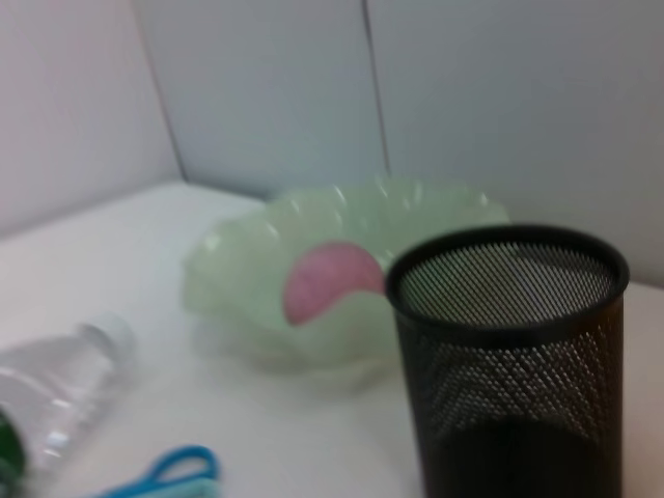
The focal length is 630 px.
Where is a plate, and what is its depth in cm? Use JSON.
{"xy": [240, 279], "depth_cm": 45.1}
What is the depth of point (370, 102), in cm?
53.8
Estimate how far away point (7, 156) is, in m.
0.729
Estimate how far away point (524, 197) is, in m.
0.459
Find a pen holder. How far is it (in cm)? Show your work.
Location: (507, 353)
Endpoints: (403, 361), (623, 361)
Apparent span = 623 − 403 = 220 px
Physical span ≈ 7.4 cm
Distance from the camera = focal length × physical span ÷ apparent span = 630 × 7.4 ÷ 220 = 21.2 cm
